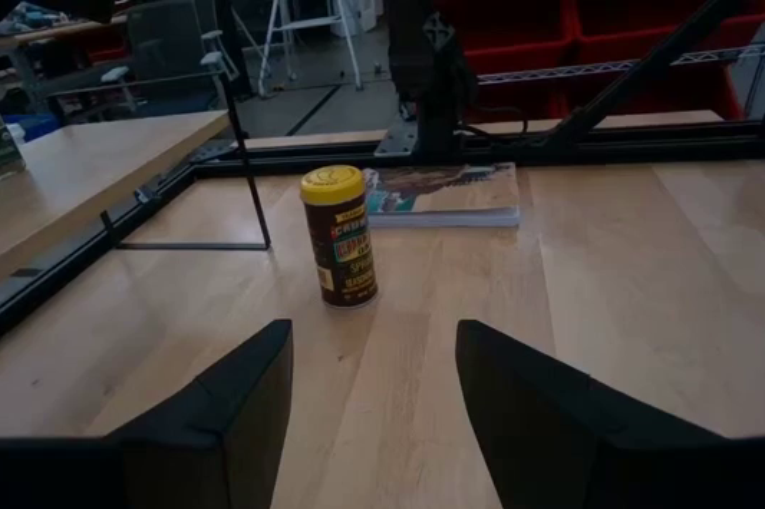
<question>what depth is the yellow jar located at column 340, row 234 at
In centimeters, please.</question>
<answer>About 35.4 cm.</answer>
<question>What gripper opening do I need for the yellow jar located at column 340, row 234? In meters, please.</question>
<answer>About 0.046 m.</answer>
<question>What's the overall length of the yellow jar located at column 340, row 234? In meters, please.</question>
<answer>About 0.114 m.</answer>
